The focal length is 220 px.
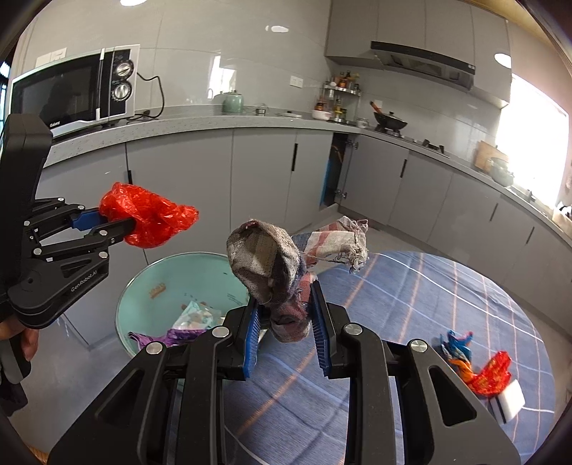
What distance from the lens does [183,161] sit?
2.043 feet

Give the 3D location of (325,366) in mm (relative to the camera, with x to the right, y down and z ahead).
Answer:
(15, 46, 67)

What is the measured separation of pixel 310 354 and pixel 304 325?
0.119 metres

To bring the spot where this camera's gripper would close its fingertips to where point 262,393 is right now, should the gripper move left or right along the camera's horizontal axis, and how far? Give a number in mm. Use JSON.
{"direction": "left", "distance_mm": 19}

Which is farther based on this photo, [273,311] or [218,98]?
[218,98]

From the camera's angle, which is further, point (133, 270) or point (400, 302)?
point (133, 270)

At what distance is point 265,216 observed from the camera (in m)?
1.105

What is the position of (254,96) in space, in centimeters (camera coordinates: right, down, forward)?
(-20.7, -96.8, 133.0)

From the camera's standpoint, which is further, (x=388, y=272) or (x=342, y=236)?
(x=388, y=272)

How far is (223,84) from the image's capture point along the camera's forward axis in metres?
1.110

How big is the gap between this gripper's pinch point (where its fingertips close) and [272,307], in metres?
0.032

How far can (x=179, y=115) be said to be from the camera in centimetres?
101.0

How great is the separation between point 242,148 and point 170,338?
2.320ft

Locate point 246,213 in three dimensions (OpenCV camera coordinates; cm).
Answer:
(-16.7, -9.4, 97.7)

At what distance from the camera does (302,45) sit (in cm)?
135.6

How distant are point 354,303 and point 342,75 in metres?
2.386

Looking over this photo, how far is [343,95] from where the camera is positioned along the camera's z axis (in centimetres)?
194.8

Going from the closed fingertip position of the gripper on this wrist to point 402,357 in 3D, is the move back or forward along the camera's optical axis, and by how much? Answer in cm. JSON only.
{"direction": "back", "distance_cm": 6.6}

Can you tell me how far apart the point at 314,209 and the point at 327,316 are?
4.787ft

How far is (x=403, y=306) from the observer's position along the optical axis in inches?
10.87

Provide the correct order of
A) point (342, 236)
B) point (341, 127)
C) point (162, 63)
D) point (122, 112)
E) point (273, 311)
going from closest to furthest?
point (273, 311), point (342, 236), point (122, 112), point (162, 63), point (341, 127)

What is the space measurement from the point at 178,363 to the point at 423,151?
1731mm

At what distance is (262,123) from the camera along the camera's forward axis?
777 mm

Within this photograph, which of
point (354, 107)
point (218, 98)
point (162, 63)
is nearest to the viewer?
point (162, 63)

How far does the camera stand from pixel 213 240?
88.9 centimetres

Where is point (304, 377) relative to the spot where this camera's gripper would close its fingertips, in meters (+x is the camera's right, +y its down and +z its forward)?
(0.019, 0.100, 0.049)

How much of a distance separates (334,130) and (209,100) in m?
0.791
